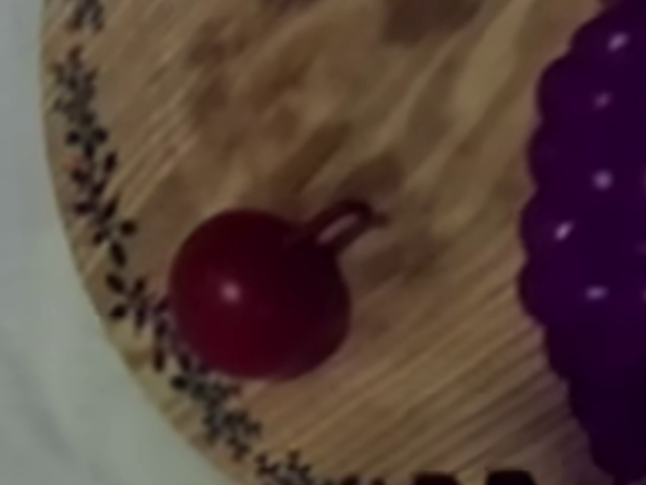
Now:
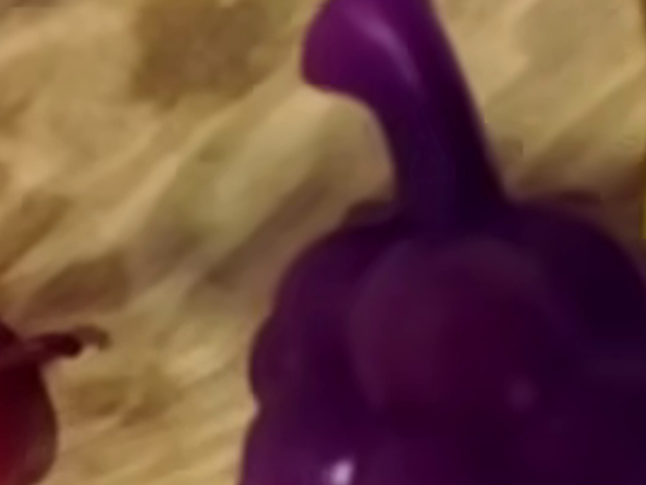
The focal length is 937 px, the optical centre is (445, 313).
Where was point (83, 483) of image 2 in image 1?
[371, 342]
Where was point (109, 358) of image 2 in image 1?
[388, 234]
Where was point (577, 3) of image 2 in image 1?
out of view
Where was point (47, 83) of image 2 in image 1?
[322, 48]
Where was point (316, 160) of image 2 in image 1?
[521, 55]
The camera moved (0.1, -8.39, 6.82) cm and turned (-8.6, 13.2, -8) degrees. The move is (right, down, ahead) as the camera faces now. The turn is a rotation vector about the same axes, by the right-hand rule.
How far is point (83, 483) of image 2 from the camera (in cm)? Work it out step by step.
Same point in image 1: (371, 342)
Lens distortion: too large to triangulate
Depth ~ 21.2 cm
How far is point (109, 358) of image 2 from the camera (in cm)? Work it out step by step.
Same point in image 1: (388, 234)
Lens distortion: too large to triangulate
Depth ~ 20.2 cm
